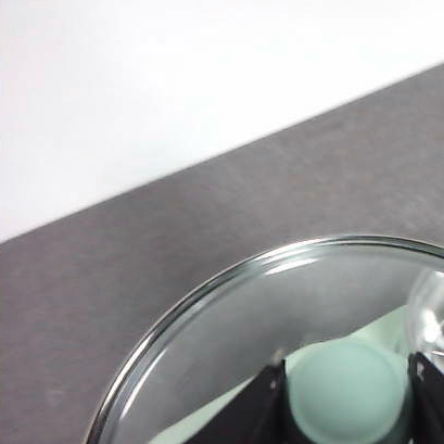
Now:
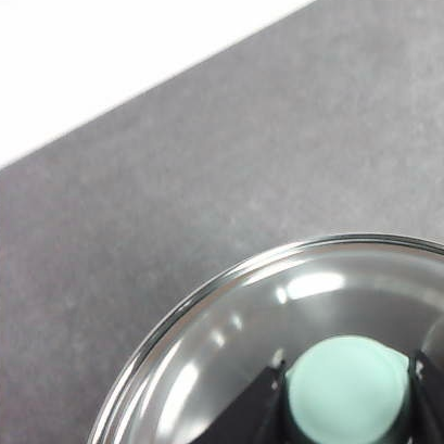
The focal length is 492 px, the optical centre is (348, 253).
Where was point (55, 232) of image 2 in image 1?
[288, 194]
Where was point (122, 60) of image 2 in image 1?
[341, 79]
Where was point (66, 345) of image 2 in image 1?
hidden
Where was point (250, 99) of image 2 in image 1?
[423, 120]
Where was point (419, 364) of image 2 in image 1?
on the gripper
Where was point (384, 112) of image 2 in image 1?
out of view
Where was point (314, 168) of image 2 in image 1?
out of view
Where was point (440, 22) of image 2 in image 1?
out of view
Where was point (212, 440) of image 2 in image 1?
on the gripper
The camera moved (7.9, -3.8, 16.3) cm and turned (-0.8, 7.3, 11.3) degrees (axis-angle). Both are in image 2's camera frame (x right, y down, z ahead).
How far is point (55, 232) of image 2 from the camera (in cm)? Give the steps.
In image 1: (288, 194)
Lens distortion: small
Without the rotation = (288, 194) rotated by (0.8, -7.3, -11.3) degrees = (212, 205)
Shift in x = 212 - 55 = 157 px
Pixels from centre = 212 - 348 = -136 px
Depth = (focal length * move right - pixels from centre * move ahead) / shift = (492 * 7.9 - (-136) * 16.3) / 157 = (3886.8 - (-2216.8)) / 157 = 6103.6 / 157 = 38.9 cm
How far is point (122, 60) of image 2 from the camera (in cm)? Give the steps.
In image 1: (341, 79)
Lens distortion: small
Without the rotation = (341, 79) rotated by (0.8, -7.3, -11.3) degrees = (243, 80)
Shift in x = 243 - 122 = 121 px
Pixels from centre = 243 - 348 = -105 px
Depth = (focal length * move right - pixels from centre * move ahead) / shift = (492 * 7.9 - (-105) * 16.3) / 121 = (3886.8 - (-1711.5)) / 121 = 5598.3 / 121 = 46.3 cm
